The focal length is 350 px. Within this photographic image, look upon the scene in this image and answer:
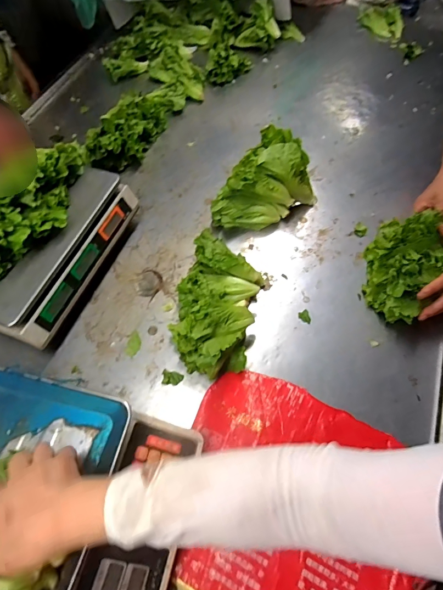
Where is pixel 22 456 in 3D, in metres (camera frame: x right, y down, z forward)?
(-0.224, 0.182, 0.396)

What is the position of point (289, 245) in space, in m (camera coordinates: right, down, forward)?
(0.135, -0.098, 0.707)

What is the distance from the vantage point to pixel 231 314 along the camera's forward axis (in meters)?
0.559

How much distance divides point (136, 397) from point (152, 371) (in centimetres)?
4.8

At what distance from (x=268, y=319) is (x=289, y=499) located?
38.1 cm

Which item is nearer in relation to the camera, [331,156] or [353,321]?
[353,321]

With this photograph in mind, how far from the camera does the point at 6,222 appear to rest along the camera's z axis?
0.526 m

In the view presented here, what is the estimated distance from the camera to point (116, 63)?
1016 millimetres

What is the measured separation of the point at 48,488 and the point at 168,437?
0.185 m

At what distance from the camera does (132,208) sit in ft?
2.305

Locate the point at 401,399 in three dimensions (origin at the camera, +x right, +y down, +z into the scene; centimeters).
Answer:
(28.1, 16.3, 54.5)

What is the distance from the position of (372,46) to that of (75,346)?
115.8cm

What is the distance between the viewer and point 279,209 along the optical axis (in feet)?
2.356

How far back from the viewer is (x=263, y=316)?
63.5 centimetres

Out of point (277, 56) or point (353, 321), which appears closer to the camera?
point (353, 321)

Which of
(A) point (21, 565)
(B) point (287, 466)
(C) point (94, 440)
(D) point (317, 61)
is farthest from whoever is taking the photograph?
(D) point (317, 61)

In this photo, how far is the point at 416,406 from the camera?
0.537m

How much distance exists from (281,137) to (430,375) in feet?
1.680

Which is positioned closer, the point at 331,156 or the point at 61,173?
the point at 61,173

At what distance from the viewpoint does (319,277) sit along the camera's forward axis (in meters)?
0.664

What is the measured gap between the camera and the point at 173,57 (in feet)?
3.263

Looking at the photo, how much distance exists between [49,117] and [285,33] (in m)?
0.736

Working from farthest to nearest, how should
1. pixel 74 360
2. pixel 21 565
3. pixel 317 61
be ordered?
pixel 317 61 → pixel 74 360 → pixel 21 565
